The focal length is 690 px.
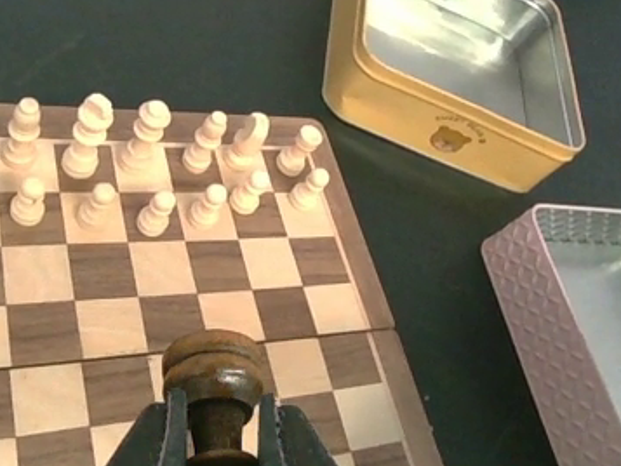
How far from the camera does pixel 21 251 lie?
30.3cm

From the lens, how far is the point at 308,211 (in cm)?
39.7

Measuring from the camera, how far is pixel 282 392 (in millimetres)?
333

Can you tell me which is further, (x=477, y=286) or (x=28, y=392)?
(x=477, y=286)

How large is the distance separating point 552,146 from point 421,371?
0.634 feet

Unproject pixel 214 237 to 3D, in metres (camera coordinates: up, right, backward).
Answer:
(-0.002, -0.051, -0.358)

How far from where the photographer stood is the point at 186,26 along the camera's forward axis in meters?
0.463

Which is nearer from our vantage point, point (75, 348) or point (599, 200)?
point (75, 348)

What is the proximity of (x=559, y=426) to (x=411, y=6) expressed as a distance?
1.183 ft

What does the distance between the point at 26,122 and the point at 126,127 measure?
0.074m

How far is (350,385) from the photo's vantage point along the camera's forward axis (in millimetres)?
353

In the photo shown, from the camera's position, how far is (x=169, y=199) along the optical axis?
32.5cm

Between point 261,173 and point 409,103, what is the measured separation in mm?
155

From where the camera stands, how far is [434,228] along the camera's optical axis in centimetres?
47.7

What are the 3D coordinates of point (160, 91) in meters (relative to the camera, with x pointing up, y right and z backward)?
(0.090, -0.095, -0.423)

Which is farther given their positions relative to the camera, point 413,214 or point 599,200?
point 599,200

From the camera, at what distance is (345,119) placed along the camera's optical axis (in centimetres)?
48.6

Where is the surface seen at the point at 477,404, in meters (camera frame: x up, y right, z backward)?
(-0.100, 0.096, -0.420)

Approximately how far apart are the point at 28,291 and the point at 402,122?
0.288 m

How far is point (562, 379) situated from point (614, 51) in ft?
1.458

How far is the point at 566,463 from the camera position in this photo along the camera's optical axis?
42.1cm

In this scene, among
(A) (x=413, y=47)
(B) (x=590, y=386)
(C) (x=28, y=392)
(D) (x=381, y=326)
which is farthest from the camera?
(A) (x=413, y=47)

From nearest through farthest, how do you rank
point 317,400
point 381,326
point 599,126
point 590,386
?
point 317,400
point 381,326
point 590,386
point 599,126
